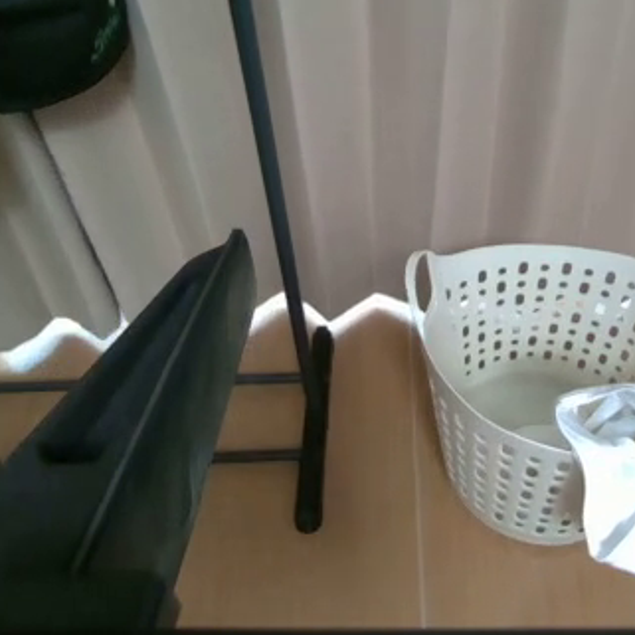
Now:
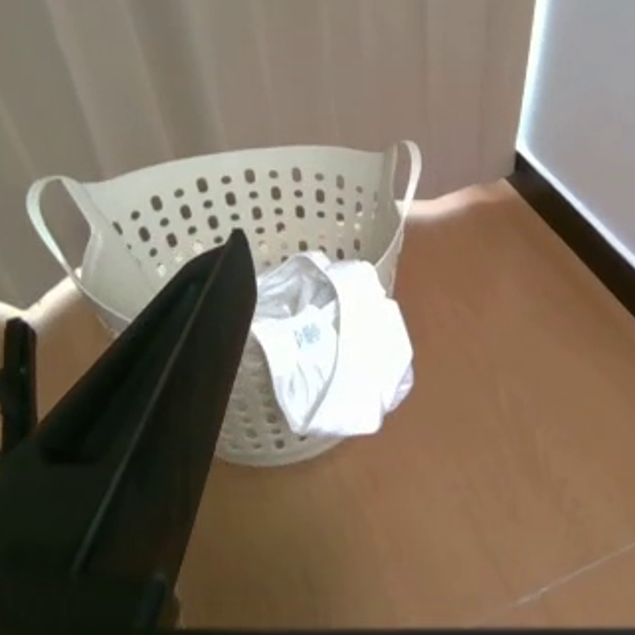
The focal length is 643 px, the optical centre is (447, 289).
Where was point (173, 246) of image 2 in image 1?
[480, 313]
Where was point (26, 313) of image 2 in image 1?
[331, 324]
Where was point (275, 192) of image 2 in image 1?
[584, 287]
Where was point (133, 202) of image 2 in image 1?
[465, 274]
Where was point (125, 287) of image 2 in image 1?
[443, 341]
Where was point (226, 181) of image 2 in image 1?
[544, 268]
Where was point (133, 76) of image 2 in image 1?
[485, 155]
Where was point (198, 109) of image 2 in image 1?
[528, 193]
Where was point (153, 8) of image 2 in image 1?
[525, 108]
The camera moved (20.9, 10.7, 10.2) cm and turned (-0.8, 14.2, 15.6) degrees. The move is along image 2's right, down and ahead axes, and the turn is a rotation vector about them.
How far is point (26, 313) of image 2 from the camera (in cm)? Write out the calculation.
Same point in image 1: (331, 324)
Lens distortion: too large to triangulate
Estimated depth ≈ 107.9 cm
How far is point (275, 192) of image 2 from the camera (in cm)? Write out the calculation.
Same point in image 1: (584, 287)
Lens distortion: small
With the camera's turn undone = (584, 287) rotated by (0.8, -14.2, -15.6) degrees = (418, 264)
Parallax in x = 418 - 275 = 143 px
Pixels from centre = 418 - 447 = -29 px
Depth = (focal length * move right - pixels from centre * move ahead) / parallax = (643 * 20.9 - (-29) * 10.2) / 143 = (13438.7 - (-295.8)) / 143 = 13734.5 / 143 = 96.0 cm
